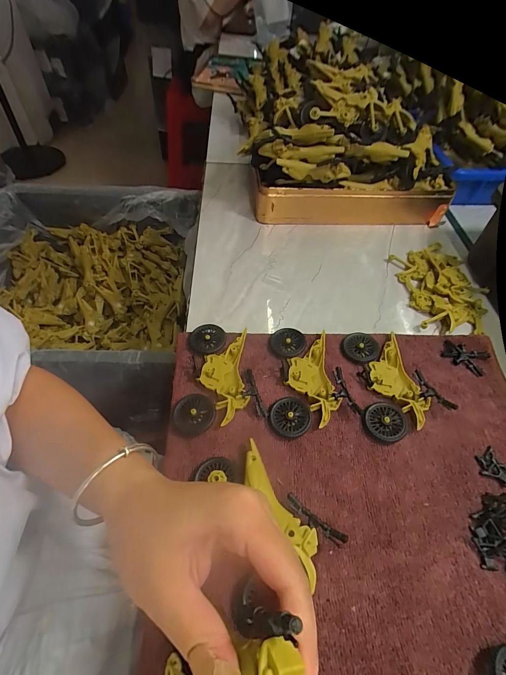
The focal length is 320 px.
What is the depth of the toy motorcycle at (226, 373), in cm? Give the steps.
Endpoints: (244, 330), (264, 416)
Physical span ≈ 8.5 cm
Apparent span = sqrt((264 - 244)^2 + (416 - 330)^2) = 88 px
Distance = focal length * physical span / apparent span = 320 * 8.5 / 88 = 30.9 cm
